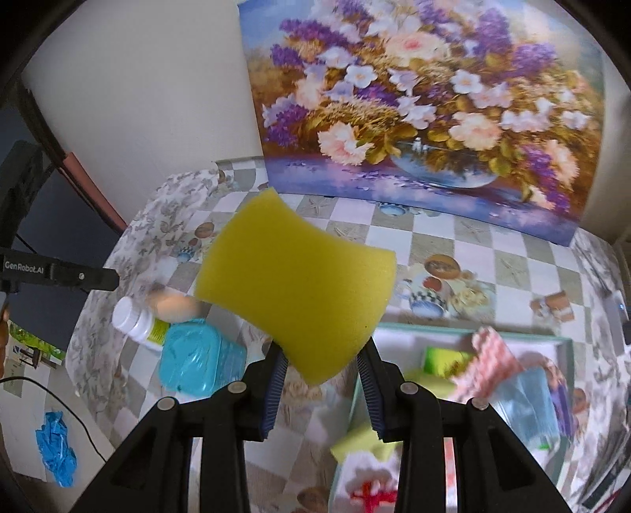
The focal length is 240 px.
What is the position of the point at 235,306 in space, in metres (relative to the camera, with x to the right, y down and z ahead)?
(-0.043, 0.014, 0.117)

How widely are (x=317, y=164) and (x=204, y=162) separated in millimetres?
398

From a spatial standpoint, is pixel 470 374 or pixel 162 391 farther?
pixel 162 391

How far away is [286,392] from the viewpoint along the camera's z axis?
0.266 meters

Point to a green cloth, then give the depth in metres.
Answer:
(446,361), 0.221 metres

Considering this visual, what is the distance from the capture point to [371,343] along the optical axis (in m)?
0.107

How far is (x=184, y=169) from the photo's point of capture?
2.027 ft

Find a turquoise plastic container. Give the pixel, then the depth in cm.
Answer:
(193, 359), 21.5 cm

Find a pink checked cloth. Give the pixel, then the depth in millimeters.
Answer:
[493, 359], 201 millimeters

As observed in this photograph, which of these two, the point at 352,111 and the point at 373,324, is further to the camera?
the point at 352,111

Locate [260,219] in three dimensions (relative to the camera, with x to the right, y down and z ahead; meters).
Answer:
(-0.030, -0.029, 0.117)

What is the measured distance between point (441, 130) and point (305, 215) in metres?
0.259

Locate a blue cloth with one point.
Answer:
[529, 403]

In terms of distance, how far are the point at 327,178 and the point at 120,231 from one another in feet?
5.155

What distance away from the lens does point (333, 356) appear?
102mm

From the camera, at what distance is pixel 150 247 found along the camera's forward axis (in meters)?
0.467

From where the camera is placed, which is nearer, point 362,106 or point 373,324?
point 373,324

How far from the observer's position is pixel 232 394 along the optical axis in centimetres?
7.3

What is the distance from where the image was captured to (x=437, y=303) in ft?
0.920

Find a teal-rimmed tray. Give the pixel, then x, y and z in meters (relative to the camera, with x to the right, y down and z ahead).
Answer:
(434, 331), at (0.129, 0.060, 0.246)

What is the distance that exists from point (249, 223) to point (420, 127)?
29.6 cm

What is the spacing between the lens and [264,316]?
0.366ft
